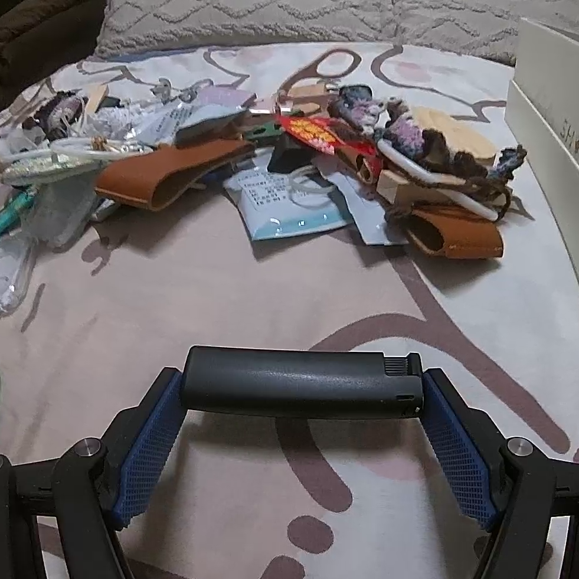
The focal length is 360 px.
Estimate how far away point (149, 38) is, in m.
0.592
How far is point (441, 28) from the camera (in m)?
0.540
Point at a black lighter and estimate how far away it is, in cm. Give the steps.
Position in the image: (300, 382)
Edges: (301, 418), (303, 351)
Span in the image = sqrt((303 - 301)^2 + (418 - 351)^2) = 67 px
Physical span: about 2.1 cm
Depth = focal length * physical span / span in the image = 360 * 2.1 / 67 = 11.3 cm
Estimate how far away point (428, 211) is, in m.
0.167
